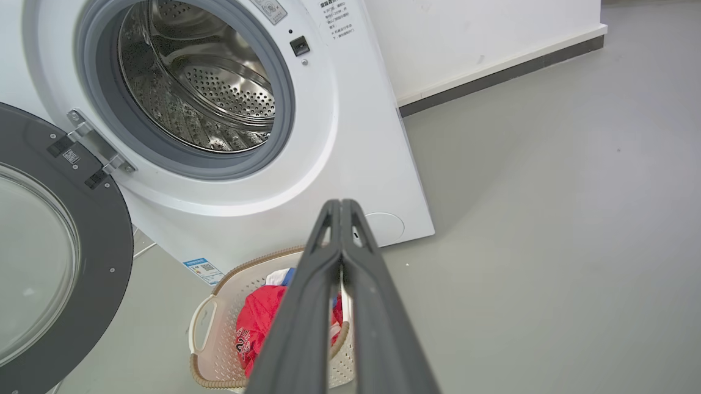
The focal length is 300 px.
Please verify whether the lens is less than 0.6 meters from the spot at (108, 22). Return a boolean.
True
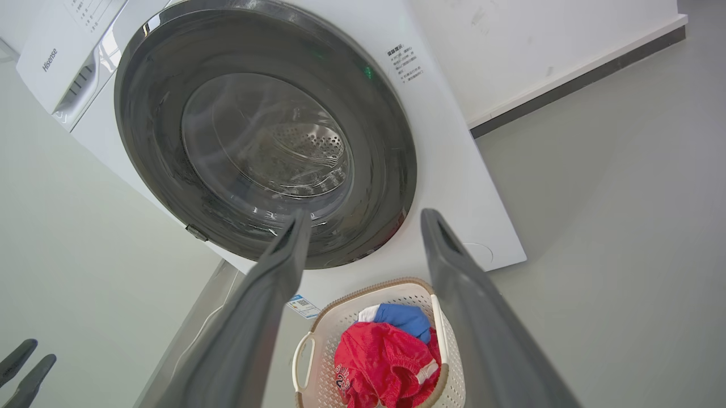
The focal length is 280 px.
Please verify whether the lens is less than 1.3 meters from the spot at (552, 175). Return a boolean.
True
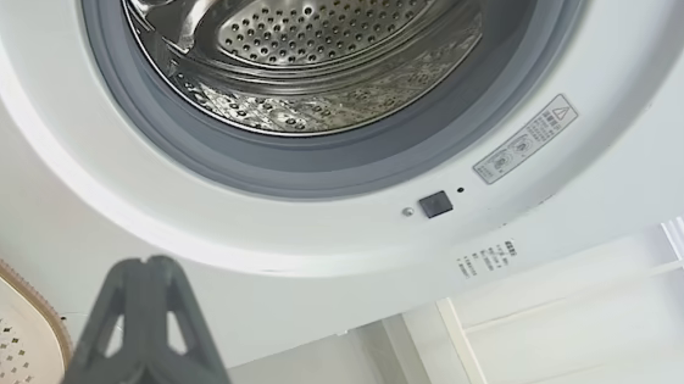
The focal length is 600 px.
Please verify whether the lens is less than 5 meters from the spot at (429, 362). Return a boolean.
True
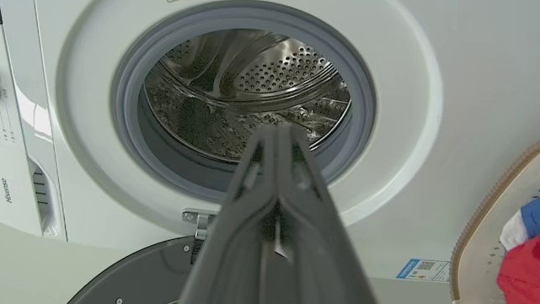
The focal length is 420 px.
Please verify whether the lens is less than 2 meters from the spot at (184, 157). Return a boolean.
True
